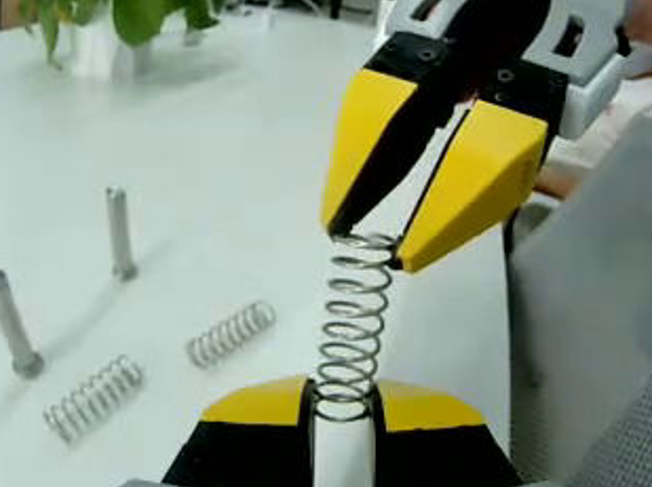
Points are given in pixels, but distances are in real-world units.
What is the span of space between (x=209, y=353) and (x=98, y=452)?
0.077 metres

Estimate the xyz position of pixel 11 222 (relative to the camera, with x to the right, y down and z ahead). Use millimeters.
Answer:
(-231, -8, 270)

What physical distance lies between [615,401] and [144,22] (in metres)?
0.619

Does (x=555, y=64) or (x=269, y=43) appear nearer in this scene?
(x=555, y=64)

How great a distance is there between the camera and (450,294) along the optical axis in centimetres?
29.2

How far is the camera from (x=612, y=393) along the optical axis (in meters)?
0.190

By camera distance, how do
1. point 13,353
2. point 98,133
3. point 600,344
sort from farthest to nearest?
point 98,133, point 600,344, point 13,353

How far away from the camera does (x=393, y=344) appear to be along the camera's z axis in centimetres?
24.6

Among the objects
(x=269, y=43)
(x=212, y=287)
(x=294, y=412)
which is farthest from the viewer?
(x=269, y=43)

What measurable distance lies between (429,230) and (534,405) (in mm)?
180

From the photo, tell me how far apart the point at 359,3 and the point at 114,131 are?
580.6cm

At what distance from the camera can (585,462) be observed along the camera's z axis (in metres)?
0.177

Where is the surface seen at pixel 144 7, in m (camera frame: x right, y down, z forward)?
(-0.238, -0.298, 0.484)

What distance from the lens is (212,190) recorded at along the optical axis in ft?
1.176

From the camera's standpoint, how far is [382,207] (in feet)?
1.241

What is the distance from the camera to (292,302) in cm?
26.3

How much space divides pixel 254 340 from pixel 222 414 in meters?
0.143

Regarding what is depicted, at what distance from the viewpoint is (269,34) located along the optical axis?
107.3 cm

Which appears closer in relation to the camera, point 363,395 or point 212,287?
point 363,395

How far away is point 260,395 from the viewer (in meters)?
0.103

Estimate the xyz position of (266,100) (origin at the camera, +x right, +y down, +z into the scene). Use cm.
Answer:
(-8.1, -19.4, 58.1)

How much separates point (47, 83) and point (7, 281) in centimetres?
53.0

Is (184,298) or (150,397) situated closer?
(150,397)
